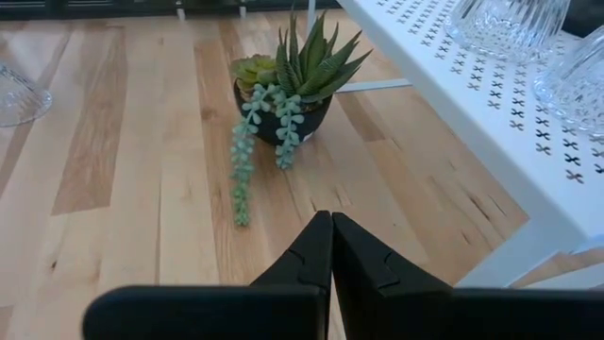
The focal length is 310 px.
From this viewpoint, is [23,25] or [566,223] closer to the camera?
[566,223]

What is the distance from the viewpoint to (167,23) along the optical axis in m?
0.513

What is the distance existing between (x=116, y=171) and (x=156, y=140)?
5.2cm

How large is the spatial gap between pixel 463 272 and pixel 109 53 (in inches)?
20.40

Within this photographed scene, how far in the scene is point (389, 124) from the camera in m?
0.382

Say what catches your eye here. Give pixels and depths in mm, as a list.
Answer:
- small green potted plant (287,90): 284 mm

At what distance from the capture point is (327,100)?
12.09 inches

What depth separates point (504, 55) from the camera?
0.591ft

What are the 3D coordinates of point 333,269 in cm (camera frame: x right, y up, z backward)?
(0.9, -2.9, -9.1)

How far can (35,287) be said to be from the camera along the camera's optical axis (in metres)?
0.224

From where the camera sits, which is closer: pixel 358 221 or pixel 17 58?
pixel 358 221

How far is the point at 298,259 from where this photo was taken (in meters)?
0.069

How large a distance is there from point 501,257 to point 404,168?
0.199 m

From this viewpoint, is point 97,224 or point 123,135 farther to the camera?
point 123,135

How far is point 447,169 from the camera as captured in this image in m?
0.337

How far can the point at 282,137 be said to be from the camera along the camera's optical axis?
28.7 cm

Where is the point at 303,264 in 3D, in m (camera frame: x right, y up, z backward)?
(0.000, -0.020, -0.067)

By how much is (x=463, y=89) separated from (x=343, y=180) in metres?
0.169
